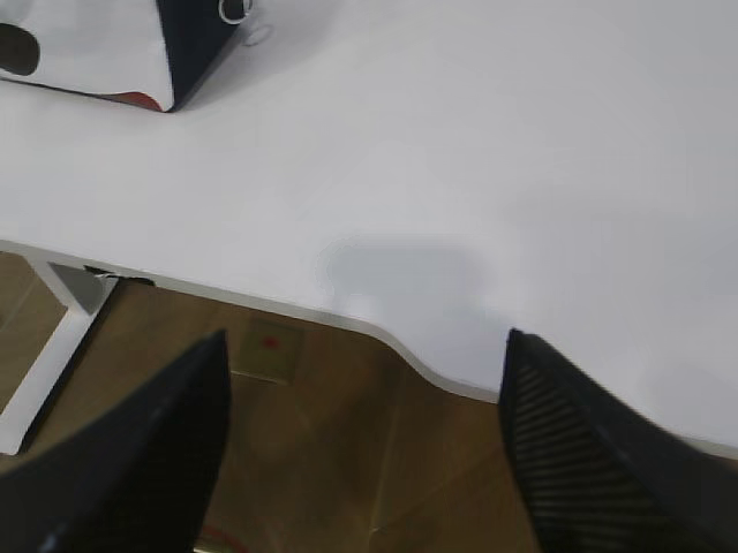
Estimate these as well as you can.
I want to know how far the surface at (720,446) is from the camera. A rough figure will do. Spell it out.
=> thirty-one centimetres
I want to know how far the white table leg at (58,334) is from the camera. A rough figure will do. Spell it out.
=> one hundred twenty-five centimetres
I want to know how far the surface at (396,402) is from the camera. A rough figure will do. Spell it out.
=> one hundred twenty-two centimetres
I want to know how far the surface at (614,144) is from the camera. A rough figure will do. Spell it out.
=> forty-three centimetres
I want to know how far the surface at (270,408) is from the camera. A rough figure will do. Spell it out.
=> one hundred twenty-one centimetres
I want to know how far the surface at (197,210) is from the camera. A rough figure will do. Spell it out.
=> thirty-nine centimetres
